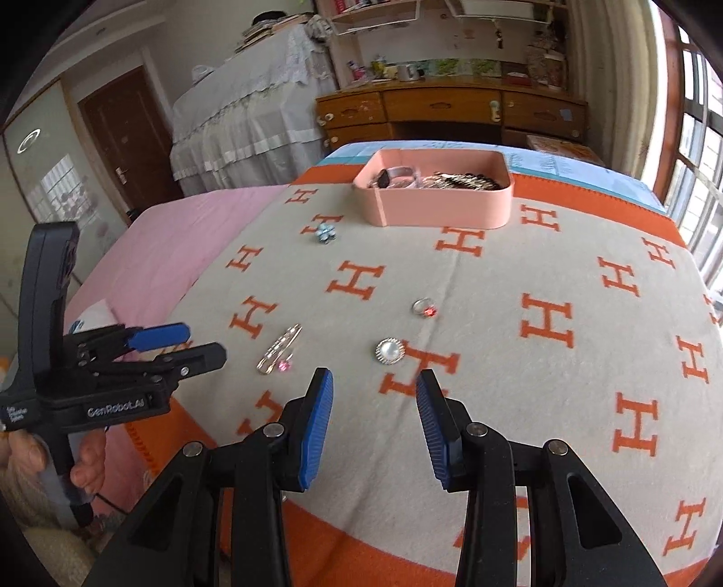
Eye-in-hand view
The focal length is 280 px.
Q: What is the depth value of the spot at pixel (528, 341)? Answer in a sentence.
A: The spot at pixel (528, 341) appears at a camera distance of 0.183 m.
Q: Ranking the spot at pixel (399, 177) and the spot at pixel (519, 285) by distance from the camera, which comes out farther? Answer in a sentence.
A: Of the spot at pixel (399, 177) and the spot at pixel (519, 285), the camera is farther from the spot at pixel (399, 177).
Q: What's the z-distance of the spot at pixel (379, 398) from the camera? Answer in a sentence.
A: From where the picture was taken, the spot at pixel (379, 398) is about 0.184 m away.
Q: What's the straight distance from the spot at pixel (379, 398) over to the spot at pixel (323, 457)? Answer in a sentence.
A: The distance separating the spot at pixel (379, 398) and the spot at pixel (323, 457) is roughly 0.057 m.
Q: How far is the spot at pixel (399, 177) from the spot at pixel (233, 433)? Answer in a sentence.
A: As the crow flies, the spot at pixel (399, 177) to the spot at pixel (233, 433) is 0.356 m.
